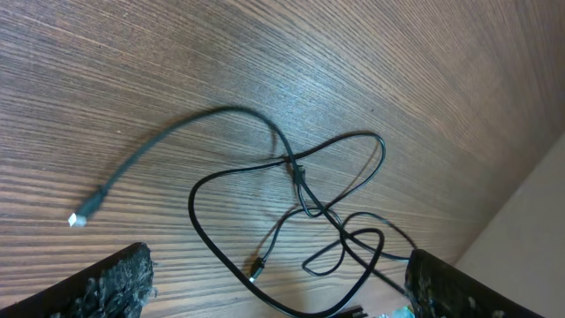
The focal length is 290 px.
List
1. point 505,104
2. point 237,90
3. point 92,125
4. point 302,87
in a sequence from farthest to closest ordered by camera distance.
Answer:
point 505,104
point 302,87
point 237,90
point 92,125

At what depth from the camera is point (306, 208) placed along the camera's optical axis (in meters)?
0.294

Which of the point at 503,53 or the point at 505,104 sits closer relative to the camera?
the point at 503,53

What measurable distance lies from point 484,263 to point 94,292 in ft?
2.947

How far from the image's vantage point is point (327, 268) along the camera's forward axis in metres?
0.389

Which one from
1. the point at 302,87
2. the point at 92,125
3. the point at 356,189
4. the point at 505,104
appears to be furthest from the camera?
the point at 505,104

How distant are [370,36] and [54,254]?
27.0cm

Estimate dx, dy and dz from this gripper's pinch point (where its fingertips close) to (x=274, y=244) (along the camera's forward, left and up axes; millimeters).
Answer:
(202, 8, -54)

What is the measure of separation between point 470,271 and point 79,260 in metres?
0.871

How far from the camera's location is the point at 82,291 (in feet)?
0.210

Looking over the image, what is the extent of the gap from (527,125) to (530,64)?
0.168 metres

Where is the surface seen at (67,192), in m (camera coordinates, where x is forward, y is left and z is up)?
(0.166, 0.126, -0.019)

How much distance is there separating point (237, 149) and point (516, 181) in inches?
28.75

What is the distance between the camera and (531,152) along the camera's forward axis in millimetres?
602

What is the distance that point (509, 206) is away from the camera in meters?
0.707

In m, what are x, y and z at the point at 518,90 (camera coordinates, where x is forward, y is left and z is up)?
(0.415, -0.346, 0.102)

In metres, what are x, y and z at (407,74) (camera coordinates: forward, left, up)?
(0.270, -0.118, 0.081)

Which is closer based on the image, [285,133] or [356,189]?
[285,133]

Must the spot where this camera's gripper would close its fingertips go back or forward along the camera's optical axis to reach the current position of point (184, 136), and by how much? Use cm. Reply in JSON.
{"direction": "forward", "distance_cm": 9.2}

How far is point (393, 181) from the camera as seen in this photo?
36.0cm

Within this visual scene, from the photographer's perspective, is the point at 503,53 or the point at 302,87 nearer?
the point at 302,87

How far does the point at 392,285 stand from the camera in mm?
577

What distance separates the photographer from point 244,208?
0.814 ft

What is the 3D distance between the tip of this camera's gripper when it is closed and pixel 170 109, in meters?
0.121

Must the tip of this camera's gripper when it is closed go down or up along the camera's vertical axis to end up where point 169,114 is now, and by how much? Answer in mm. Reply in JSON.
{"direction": "up", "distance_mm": 62}

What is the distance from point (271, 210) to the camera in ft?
0.880

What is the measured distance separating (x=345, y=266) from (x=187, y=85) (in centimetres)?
34.9
